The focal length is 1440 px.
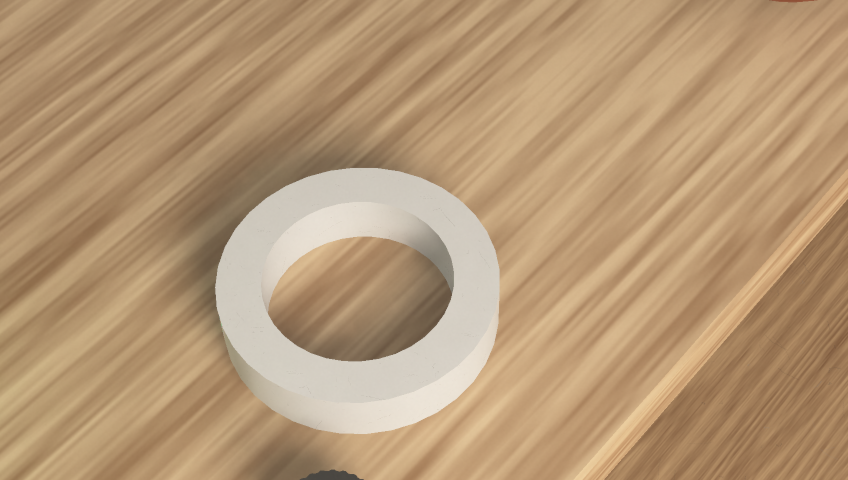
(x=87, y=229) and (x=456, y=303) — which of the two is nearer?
(x=456, y=303)

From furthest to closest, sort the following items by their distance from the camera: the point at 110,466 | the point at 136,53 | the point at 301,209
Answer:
the point at 136,53
the point at 301,209
the point at 110,466

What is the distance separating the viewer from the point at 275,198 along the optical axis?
591 millimetres

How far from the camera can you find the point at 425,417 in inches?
21.93

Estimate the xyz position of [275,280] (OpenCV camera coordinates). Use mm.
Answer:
(-61, 17, 593)

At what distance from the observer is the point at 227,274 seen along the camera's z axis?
57.0 cm

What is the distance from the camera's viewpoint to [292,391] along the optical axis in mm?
538

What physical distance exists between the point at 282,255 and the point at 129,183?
0.282ft

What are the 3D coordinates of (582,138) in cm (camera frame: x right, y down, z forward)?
(7.0, -4.5, 63.8)

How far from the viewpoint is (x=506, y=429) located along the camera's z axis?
0.554 m

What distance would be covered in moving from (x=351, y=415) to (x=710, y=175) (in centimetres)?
19.6

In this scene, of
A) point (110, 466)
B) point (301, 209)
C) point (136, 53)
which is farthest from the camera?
point (136, 53)

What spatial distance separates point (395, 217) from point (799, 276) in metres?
0.853

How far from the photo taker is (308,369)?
0.543 metres

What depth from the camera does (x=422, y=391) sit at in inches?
21.26

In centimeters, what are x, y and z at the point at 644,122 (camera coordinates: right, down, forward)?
(9.8, -5.2, 64.3)

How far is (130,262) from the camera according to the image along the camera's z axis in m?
0.604

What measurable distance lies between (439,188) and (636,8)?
0.159 m

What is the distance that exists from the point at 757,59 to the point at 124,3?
0.300 meters

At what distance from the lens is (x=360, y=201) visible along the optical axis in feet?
1.935

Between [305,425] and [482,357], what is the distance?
7.3cm

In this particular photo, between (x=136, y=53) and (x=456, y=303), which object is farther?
(x=136, y=53)

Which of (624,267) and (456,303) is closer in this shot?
(456,303)
